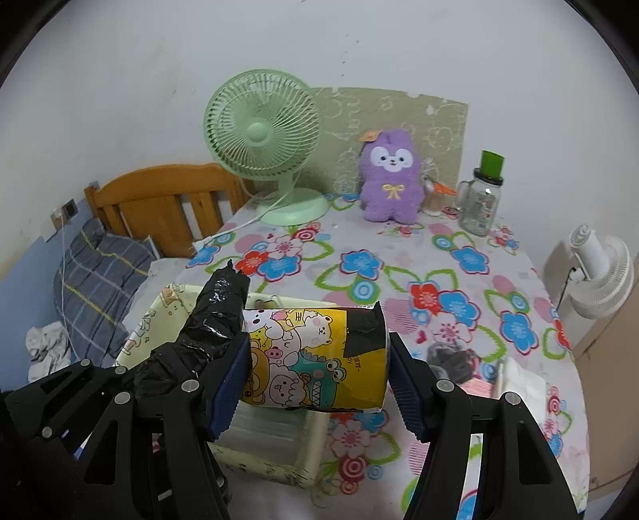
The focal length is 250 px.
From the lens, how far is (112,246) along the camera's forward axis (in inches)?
29.37

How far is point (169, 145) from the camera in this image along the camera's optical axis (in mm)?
605

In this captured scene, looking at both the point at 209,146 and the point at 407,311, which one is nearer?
the point at 407,311

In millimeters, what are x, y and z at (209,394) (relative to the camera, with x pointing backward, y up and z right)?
(-72, -41, -37)

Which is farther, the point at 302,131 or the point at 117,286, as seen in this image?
the point at 117,286

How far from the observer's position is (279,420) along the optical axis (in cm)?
21.7

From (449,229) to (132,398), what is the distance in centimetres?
57.3

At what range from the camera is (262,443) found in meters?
0.20

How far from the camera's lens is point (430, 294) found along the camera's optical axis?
346 millimetres

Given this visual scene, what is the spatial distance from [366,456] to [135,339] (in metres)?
0.26

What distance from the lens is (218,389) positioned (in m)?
0.07

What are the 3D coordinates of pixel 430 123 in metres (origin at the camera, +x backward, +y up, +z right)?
(-0.457, 0.357, 0.267)

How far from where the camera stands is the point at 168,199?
2.344 ft

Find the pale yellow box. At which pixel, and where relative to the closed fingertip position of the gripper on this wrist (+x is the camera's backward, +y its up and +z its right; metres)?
[159,320], offset (-0.096, -0.013, -0.173)

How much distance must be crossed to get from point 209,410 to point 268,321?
0.182 feet

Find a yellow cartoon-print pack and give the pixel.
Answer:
(315, 360)

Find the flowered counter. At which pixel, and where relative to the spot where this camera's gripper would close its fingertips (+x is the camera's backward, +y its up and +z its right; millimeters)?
[459, 272], offset (-248, 39, 245)

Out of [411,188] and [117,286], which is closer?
[411,188]

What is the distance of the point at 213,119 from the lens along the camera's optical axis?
0.35 m

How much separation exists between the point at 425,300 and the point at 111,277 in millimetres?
956
